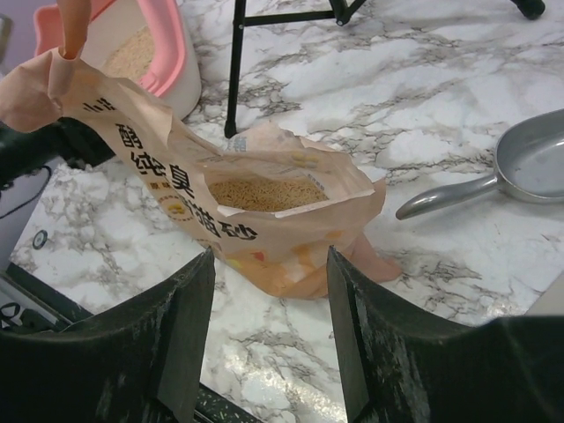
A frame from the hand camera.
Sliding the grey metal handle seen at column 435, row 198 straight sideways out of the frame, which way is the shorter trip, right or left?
right
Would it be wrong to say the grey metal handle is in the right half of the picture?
no
